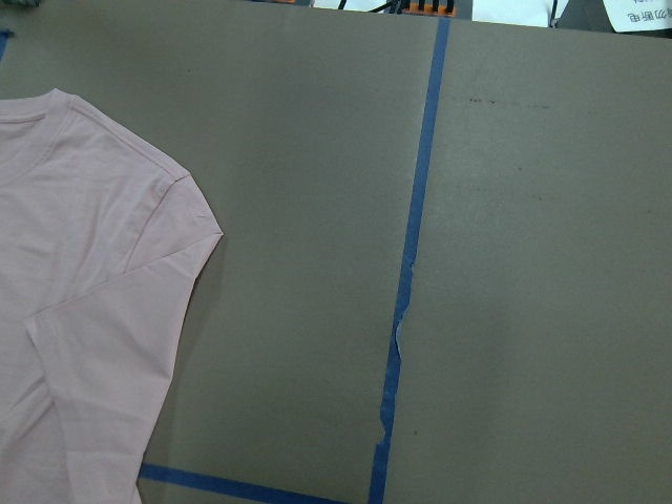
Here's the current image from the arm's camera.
Q1. what depth is the point at (x=542, y=249) at
Reply in plain English.
A1. Maybe 37 cm.

Q2. Give me the range from the camera to the point at (x=74, y=335). Reply in plain English.
A2. Close to 37 cm.

Q3. I need the actual distance from the point at (x=27, y=272) to the point at (x=542, y=249), not the on-screen one. Reply in plain English.
A3. Close to 40 cm.

Q4. Could you tell me how far apart the point at (x=485, y=382) and the point at (x=74, y=335) really are? Reply in plain English.
A4. 31 cm or so.

Q5. What's the depth of the point at (x=485, y=382) in this frame? Reply in plain English.
A5. That's 34 cm.

Q6. Between the point at (x=584, y=386) and the point at (x=403, y=47), which is further from where the shot was taken? Reply in plain English.
A6. The point at (x=403, y=47).

Q7. distance camera the point at (x=27, y=272)
Reply in plain English.
A7. The camera is 39 cm from the point at (x=27, y=272).

Q8. How far away does the point at (x=276, y=300) sit from the point where this was shot? Reply in plain English.
A8. Estimated at 37 cm.

